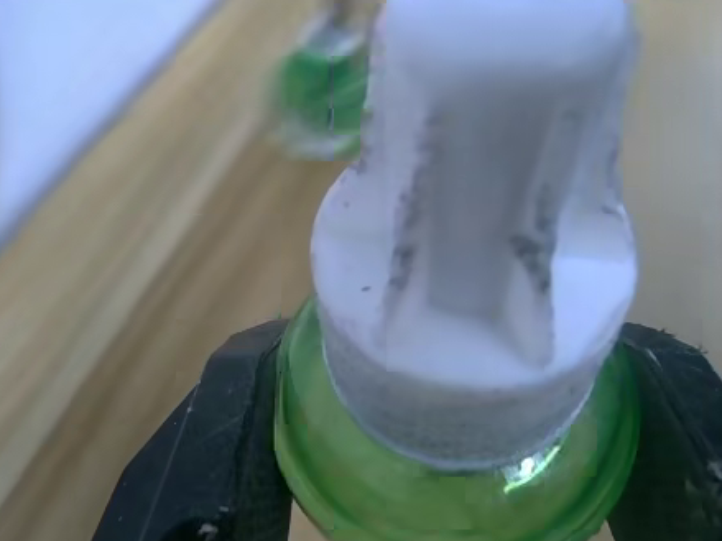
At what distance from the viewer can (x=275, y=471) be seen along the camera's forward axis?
7.2 cm

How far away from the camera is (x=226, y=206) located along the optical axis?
28.0cm

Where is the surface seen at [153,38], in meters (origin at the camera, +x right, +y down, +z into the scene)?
(-0.097, -0.109, 0.313)

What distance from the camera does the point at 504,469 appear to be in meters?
0.062

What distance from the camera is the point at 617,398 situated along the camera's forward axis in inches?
2.78

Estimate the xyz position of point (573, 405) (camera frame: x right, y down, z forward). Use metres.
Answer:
(0.020, 0.012, 0.059)

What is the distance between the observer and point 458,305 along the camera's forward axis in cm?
5.5

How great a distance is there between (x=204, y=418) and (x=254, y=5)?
33.4 centimetres

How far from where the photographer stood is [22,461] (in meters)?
0.205

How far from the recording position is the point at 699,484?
6.1cm

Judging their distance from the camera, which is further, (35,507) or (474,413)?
(35,507)

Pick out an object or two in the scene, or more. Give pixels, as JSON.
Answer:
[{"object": "white ribbed cap", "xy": [485, 178]}]

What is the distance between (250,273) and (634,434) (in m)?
0.207

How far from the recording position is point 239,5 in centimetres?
35.8

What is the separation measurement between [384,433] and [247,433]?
0.59 inches

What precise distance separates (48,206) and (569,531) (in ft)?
0.826

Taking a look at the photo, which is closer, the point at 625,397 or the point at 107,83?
the point at 625,397
